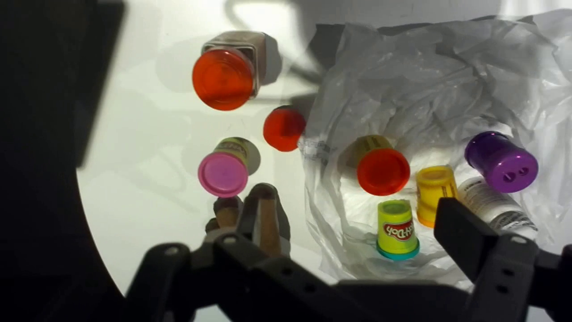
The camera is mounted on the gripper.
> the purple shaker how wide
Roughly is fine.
43 mm
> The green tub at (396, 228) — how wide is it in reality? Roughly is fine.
41 mm
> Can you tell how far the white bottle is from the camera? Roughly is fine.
329 mm
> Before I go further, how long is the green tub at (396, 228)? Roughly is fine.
71 mm
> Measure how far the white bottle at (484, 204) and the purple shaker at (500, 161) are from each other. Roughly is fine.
49 mm
